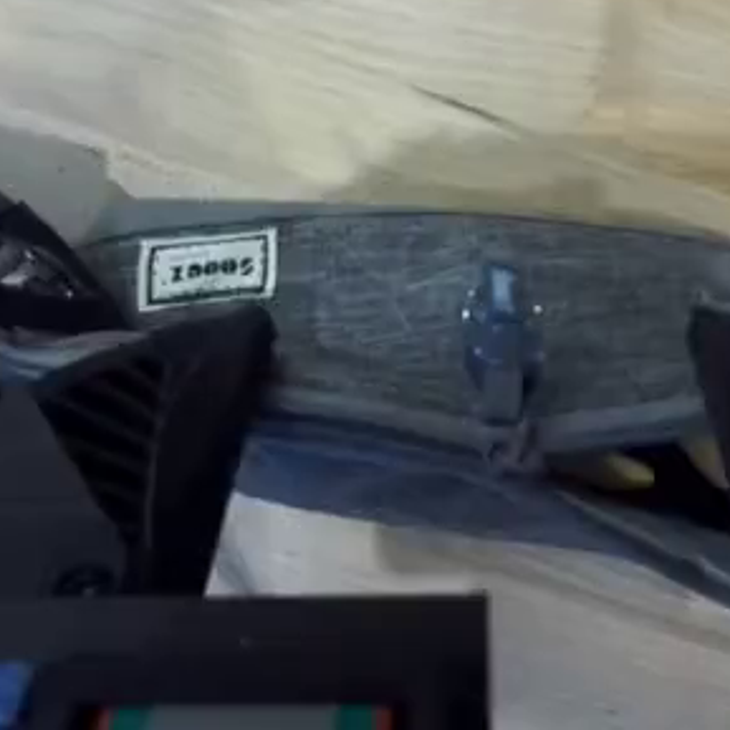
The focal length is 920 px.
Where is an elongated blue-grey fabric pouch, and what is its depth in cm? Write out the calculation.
Position in the image: (375, 443)
Endpoints: (448, 528), (519, 218)
Apparent size = √((519 - 448)² + (528 - 218)²) = 318 px
Actual size ≈ 8.2 cm
Distance from the camera = focal length × actual size / apparent size = 920 × 8.2 / 318 = 23.7 cm
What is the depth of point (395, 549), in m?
0.290
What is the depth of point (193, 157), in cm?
28.4
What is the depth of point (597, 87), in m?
0.285
